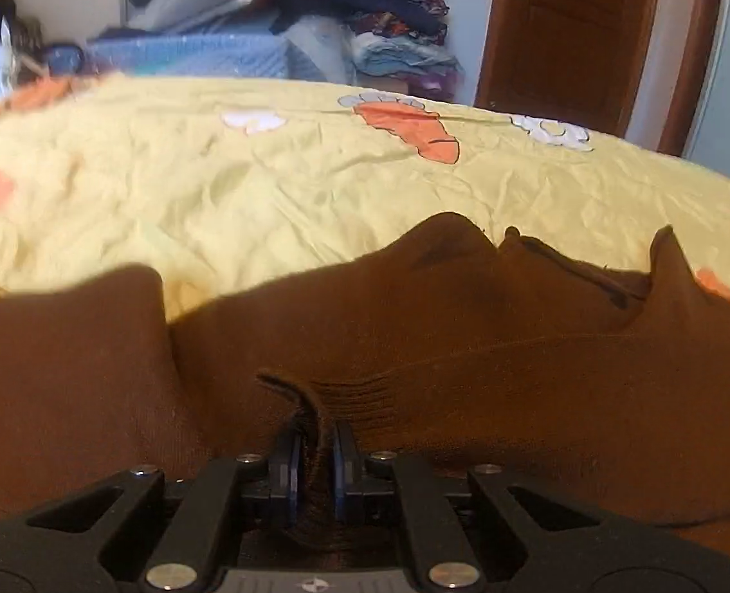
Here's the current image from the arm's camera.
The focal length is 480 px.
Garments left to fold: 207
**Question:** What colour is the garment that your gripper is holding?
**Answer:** The garment in my gripper is brown.

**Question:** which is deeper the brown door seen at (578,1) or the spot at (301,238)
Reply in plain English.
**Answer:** The brown door seen at (578,1), it's more distant.

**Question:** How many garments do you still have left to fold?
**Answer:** I have 207 garments left to fold.

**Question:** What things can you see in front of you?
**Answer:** A garment, a patterned bedspread, a blue basket, piled fabrics and a door.

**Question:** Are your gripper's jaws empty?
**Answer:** No, they're pinching some fabric.

